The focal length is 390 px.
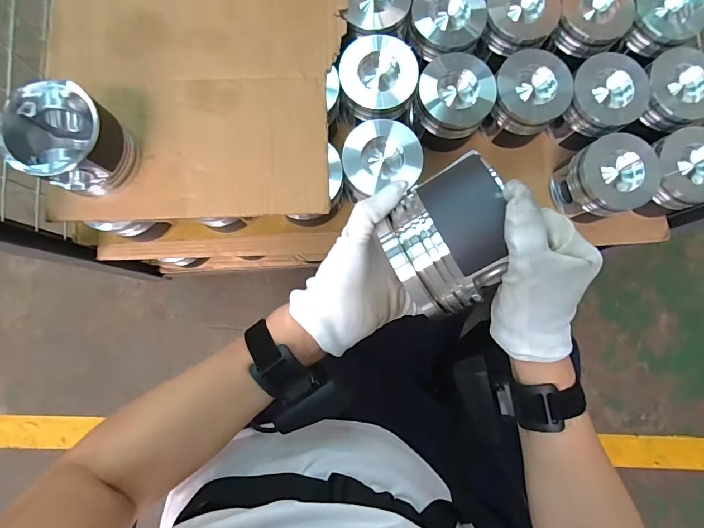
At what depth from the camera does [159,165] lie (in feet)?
1.76

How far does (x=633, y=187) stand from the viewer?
1.855 feet

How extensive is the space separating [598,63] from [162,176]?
25.23 inches

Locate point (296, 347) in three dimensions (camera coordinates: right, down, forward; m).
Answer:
(-0.045, 0.068, 0.318)

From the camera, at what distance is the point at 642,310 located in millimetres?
1027

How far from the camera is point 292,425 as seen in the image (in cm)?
34.2

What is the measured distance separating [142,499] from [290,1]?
0.62 meters

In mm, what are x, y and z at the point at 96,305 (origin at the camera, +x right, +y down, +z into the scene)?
(-659, 107, 1012)

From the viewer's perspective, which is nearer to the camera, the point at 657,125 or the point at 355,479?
the point at 355,479

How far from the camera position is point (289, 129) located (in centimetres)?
54.4

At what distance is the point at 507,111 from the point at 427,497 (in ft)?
1.72

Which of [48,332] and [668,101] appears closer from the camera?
[668,101]

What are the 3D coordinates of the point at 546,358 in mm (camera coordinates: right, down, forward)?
(147, 71, 295)

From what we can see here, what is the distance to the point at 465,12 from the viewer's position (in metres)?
0.58

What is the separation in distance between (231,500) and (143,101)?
1.665ft

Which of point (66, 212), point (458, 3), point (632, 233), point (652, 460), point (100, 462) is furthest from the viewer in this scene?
point (652, 460)

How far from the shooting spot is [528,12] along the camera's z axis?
1.954ft

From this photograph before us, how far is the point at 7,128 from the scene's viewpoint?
44.5 cm

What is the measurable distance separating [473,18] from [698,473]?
47.12 inches

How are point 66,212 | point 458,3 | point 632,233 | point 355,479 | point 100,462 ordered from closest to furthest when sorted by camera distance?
point 100,462
point 355,479
point 66,212
point 458,3
point 632,233

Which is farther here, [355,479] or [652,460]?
[652,460]

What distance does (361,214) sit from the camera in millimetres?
312

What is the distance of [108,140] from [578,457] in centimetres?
58.8
